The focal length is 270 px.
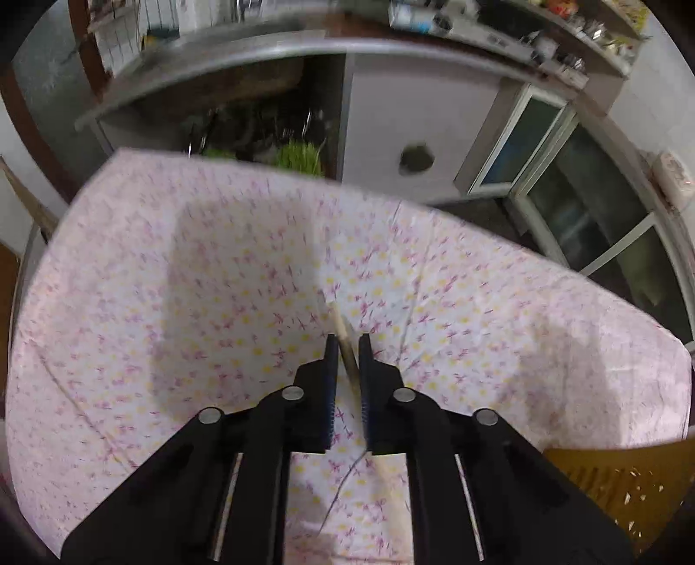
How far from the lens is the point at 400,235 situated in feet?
0.580

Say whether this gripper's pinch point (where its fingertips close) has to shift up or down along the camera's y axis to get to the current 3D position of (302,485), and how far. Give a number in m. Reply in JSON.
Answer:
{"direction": "down", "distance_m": 0.072}

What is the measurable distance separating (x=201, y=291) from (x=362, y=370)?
11.0 cm

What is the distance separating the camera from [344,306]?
151mm

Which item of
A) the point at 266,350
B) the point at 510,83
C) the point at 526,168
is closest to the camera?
the point at 266,350

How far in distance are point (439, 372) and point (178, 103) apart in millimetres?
688

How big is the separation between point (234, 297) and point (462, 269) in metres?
0.145

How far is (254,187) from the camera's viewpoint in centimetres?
18.5

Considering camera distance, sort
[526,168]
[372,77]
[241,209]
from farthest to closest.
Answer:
1. [526,168]
2. [372,77]
3. [241,209]

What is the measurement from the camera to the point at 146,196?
17.2 cm

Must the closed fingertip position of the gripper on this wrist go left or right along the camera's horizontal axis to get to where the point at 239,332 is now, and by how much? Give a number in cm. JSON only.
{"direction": "left", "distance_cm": 5.9}

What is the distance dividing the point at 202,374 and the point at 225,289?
0.172 feet

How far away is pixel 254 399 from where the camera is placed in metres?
0.123

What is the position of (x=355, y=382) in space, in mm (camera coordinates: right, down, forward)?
(4, 52, 125)

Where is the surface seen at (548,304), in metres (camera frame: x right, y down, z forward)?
(0.153, 0.021, 0.162)

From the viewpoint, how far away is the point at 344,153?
70.9 centimetres

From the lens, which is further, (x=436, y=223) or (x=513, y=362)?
(x=436, y=223)

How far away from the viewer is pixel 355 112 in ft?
1.953

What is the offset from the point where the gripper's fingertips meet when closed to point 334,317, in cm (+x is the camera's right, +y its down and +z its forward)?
(-0.7, -1.2, 1.7)

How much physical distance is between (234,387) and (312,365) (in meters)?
0.059

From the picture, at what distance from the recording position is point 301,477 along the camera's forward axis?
10.8cm

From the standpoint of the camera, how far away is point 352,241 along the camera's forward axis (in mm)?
170

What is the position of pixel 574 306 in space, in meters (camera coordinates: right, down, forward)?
(0.191, 0.025, 0.164)

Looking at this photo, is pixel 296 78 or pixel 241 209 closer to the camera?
pixel 241 209

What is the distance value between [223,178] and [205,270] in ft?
0.270

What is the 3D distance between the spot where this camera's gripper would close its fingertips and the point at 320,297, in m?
0.035
